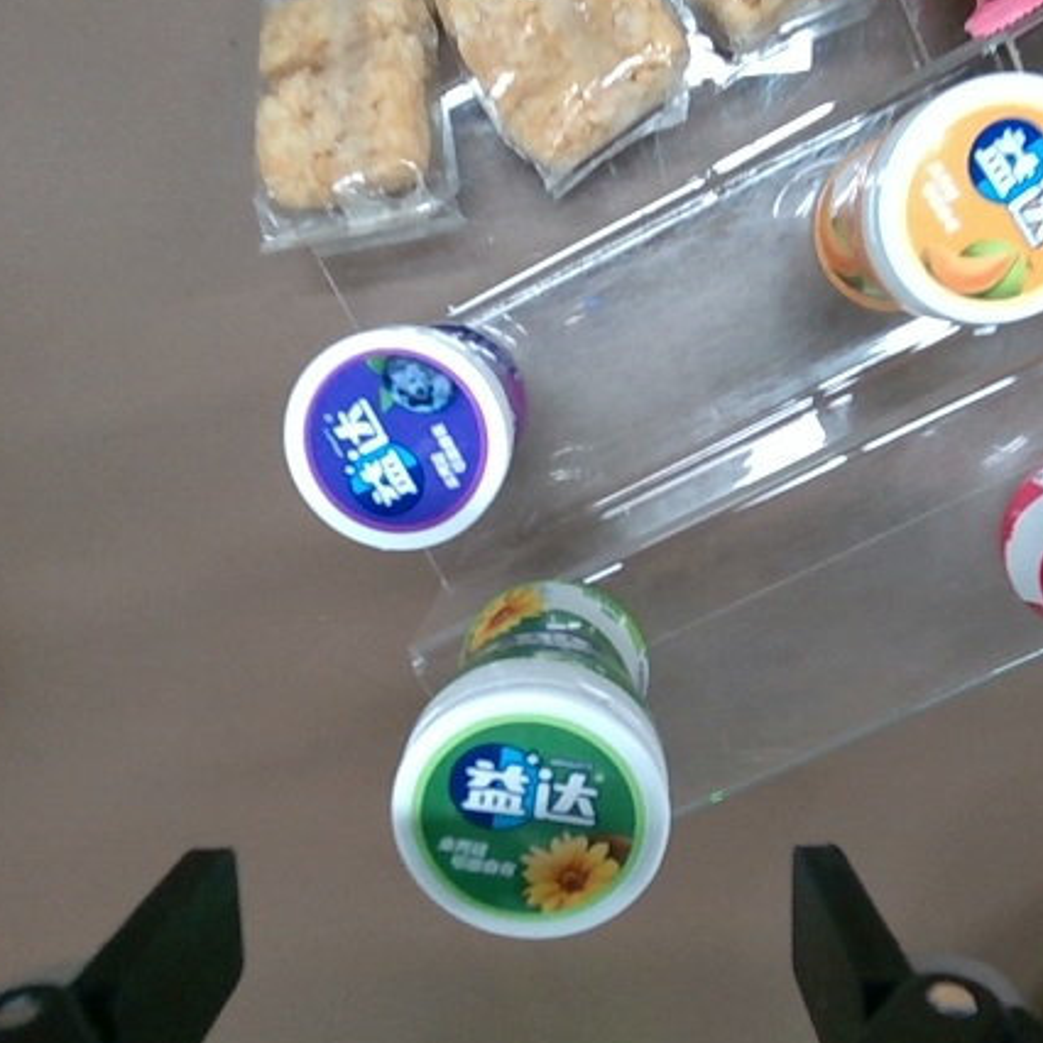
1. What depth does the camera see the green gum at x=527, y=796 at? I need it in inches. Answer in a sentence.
From the viewpoint of this photo, the green gum at x=527, y=796 is 7.2 inches away.
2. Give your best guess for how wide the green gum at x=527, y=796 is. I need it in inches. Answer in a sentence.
The green gum at x=527, y=796 measures 2.0 inches across.
